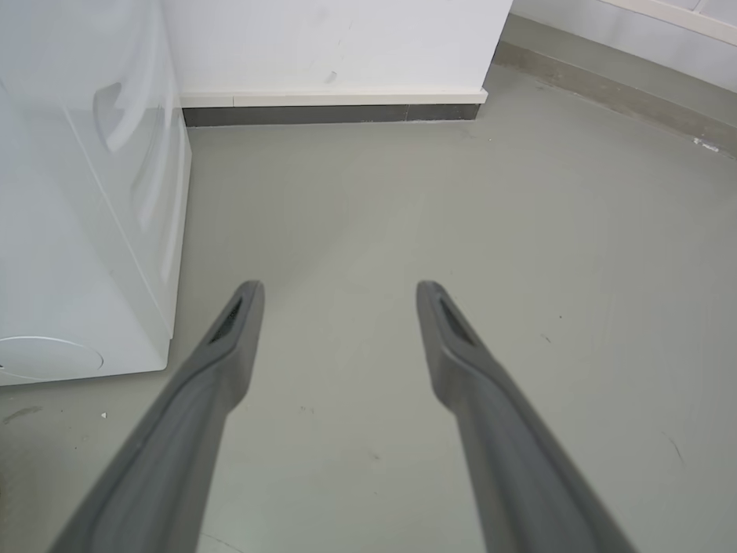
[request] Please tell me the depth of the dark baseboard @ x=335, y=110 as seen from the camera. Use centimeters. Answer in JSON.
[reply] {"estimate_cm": 88.0}
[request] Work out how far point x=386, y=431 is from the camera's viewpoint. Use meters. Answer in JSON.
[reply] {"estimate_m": 0.495}
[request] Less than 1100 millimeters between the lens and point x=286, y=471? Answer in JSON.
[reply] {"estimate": true}
